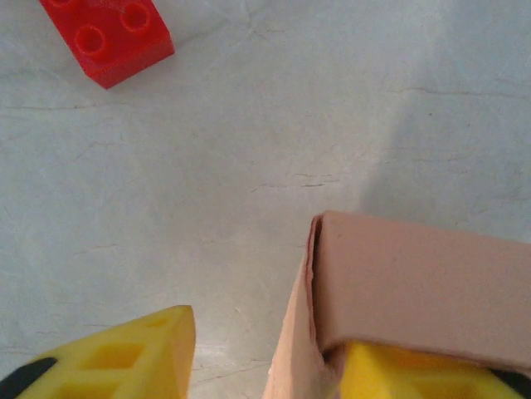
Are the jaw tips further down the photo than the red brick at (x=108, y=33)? yes
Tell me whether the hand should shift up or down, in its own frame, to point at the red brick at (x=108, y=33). up
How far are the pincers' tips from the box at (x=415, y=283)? 4.2 cm
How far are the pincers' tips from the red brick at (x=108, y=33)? 10.5 cm
